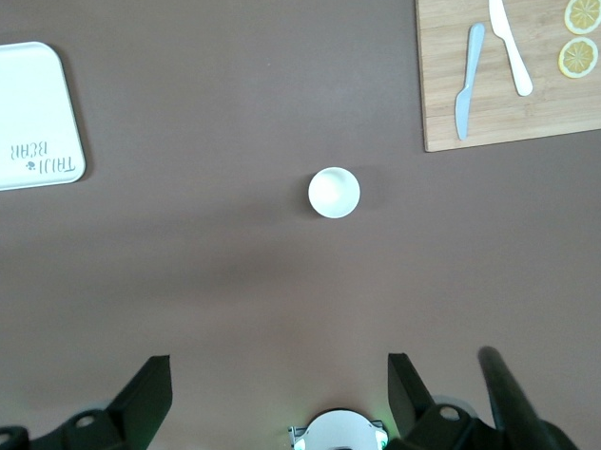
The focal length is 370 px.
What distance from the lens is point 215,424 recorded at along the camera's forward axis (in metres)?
0.74

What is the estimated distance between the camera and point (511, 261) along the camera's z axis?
2.146ft

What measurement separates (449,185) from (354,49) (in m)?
0.27

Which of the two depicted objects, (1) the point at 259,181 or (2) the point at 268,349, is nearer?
(1) the point at 259,181

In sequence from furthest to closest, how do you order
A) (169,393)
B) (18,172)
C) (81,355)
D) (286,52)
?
(81,355)
(18,172)
(286,52)
(169,393)

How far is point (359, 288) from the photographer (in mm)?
668

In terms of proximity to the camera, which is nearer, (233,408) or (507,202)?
(507,202)

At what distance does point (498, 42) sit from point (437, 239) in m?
0.33

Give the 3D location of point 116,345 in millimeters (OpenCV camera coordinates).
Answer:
(-350, 229, 697)

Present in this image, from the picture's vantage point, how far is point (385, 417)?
73.0 centimetres

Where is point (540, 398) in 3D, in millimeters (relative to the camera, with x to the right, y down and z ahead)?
(477, 345, 718)

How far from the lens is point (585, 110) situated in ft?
1.94

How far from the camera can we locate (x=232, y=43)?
1.894 feet

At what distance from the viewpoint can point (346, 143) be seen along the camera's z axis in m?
0.61

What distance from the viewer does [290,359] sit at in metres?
0.70

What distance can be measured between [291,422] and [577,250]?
0.63 metres

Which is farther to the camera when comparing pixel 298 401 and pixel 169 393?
pixel 298 401

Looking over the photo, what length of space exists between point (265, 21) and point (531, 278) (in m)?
0.64

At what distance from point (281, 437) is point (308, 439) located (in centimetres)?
6.6

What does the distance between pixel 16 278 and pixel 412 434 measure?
0.79 m

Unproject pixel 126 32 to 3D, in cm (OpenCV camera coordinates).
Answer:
(-27.2, -30.2, 57.5)

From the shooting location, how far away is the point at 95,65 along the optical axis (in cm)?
58.5

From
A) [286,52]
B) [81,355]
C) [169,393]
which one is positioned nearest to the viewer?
[169,393]
